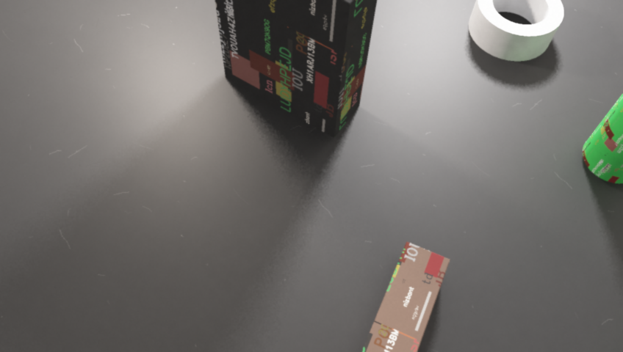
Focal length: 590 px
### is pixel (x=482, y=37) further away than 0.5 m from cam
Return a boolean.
True

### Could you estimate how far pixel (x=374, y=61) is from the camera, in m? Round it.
0.79 m

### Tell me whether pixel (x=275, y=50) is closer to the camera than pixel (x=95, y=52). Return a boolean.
True

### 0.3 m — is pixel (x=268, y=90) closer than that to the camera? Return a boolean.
False

